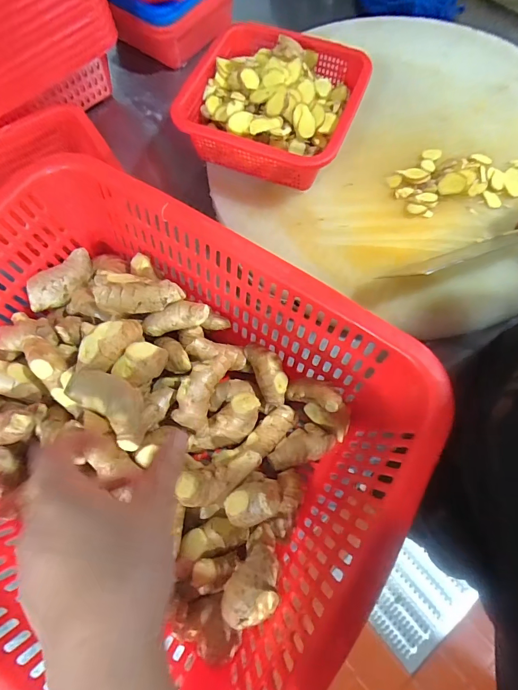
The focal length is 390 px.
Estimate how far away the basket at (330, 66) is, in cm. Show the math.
Edges: (186, 79), (349, 129)
Actual size ≈ 19.4 cm
Apparent size = sqrt((349 - 186)^2 + (129 - 79)^2) = 170 px
Distance = focal length * actual size / apparent size = 390 * 19.4 / 170 = 44.5 cm
